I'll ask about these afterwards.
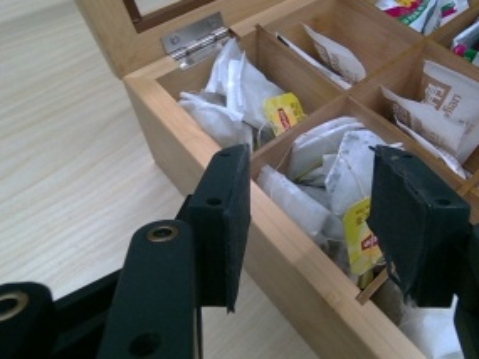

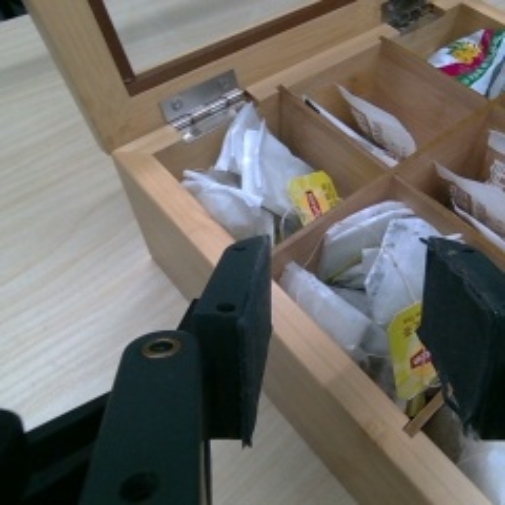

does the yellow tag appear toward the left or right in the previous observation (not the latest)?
Right
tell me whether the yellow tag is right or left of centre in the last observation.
Right
